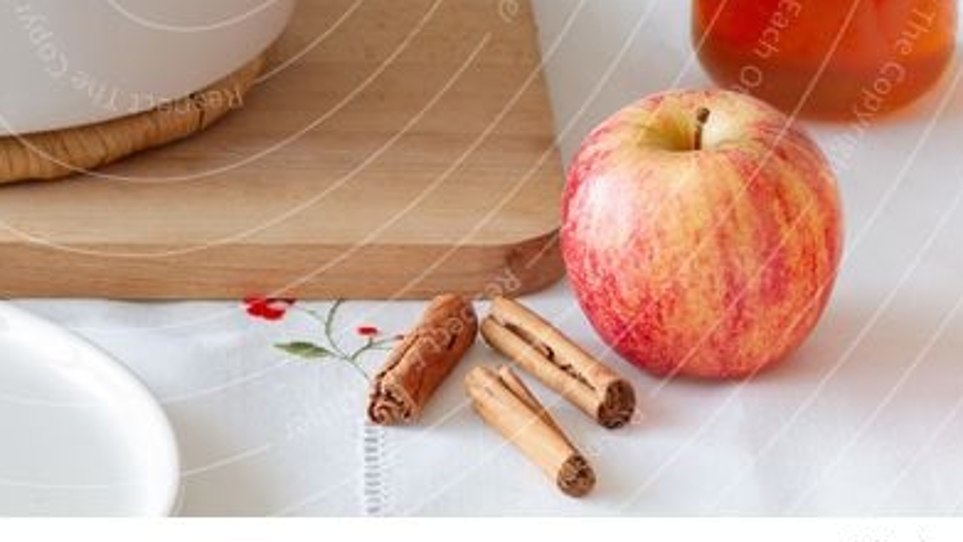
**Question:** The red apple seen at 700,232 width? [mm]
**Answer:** 75 millimeters

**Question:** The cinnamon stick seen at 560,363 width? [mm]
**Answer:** 13 millimeters

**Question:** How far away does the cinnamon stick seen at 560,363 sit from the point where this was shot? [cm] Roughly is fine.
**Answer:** 99 centimeters

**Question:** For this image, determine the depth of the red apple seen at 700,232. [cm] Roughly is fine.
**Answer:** 97 centimeters

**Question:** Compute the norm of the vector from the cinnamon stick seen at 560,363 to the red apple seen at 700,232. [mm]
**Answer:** 53 millimeters

